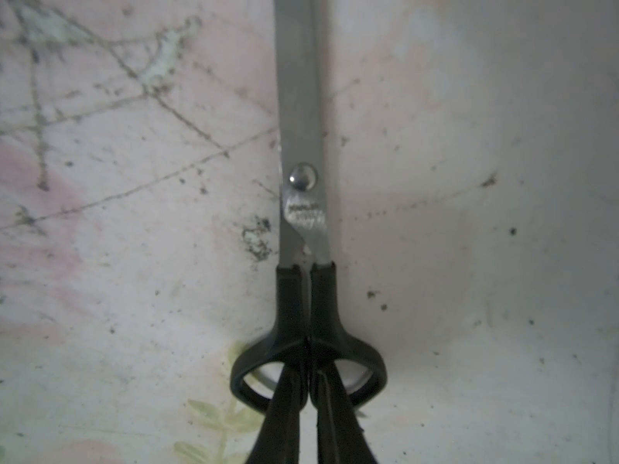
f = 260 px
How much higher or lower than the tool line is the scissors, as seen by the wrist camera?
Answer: up by 1.8 cm
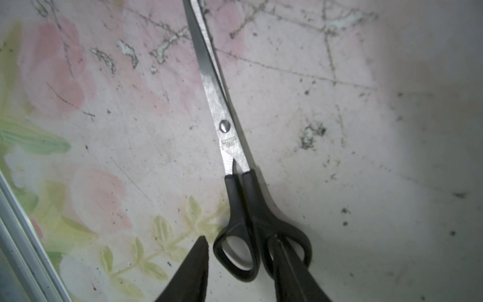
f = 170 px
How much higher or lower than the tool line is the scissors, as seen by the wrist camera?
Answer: up by 1.0 cm
